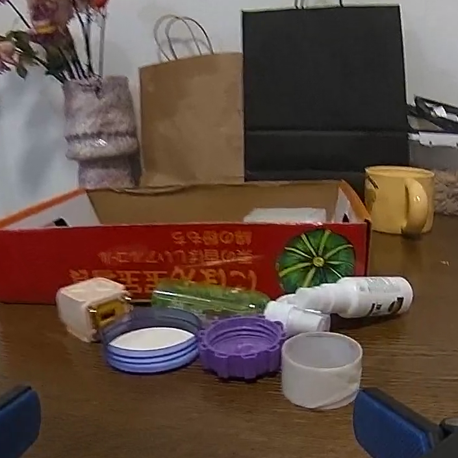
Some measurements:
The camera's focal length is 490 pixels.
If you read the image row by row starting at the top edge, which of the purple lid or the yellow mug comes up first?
the yellow mug
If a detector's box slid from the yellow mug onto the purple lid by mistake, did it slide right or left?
left
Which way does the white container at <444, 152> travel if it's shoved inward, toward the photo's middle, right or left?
left
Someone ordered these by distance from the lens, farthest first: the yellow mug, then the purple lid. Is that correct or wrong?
correct
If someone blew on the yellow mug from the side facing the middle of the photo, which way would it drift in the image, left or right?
right
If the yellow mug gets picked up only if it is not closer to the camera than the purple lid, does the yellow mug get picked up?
yes
